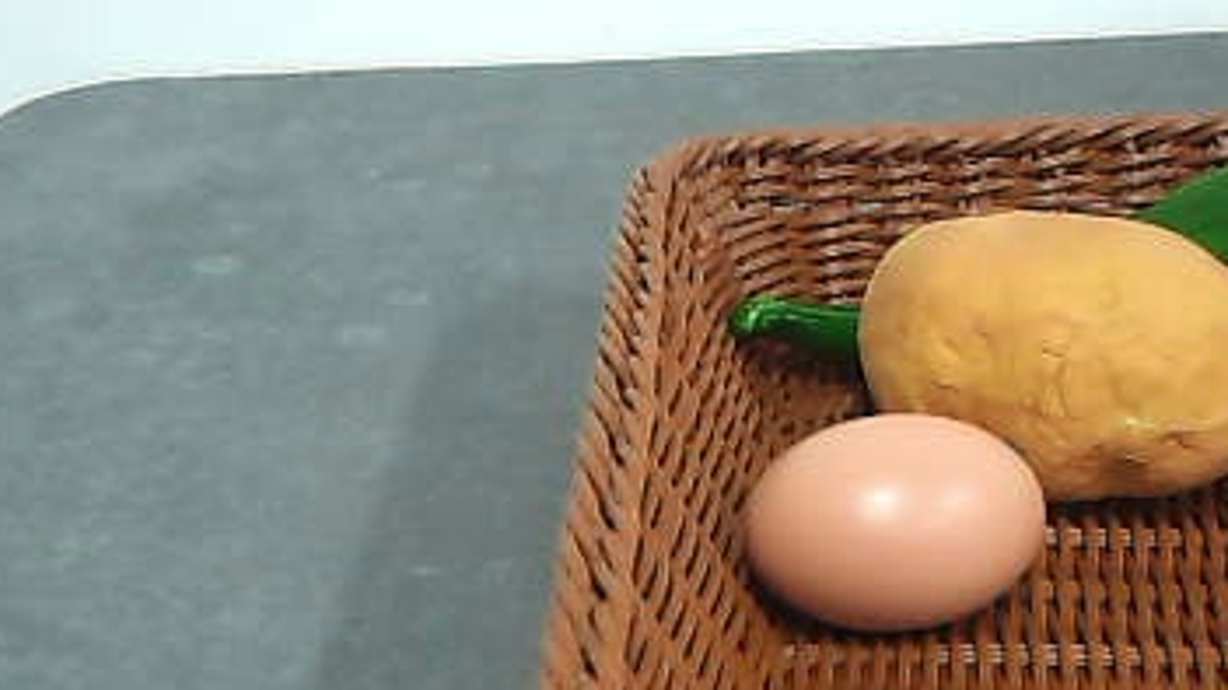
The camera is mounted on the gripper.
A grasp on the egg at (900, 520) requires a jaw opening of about 6 cm.
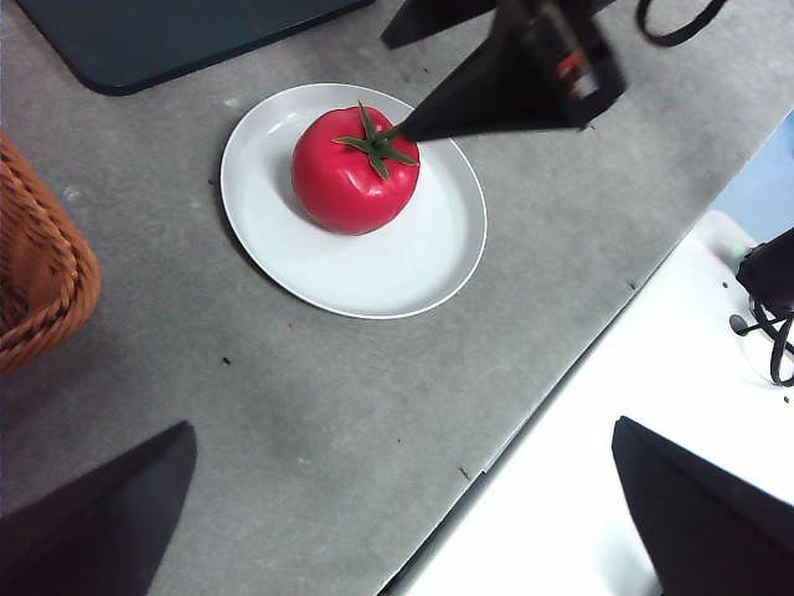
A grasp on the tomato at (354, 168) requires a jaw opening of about 8 cm.
